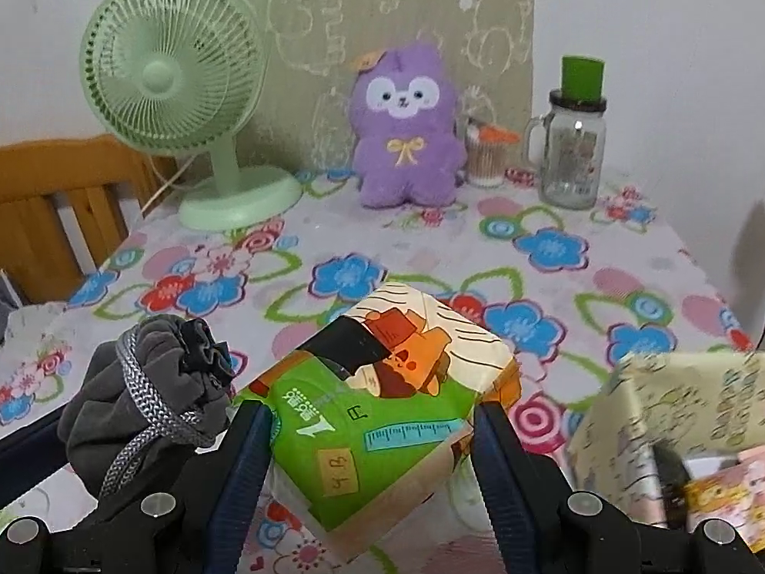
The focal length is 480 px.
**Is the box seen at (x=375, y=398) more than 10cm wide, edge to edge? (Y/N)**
N.

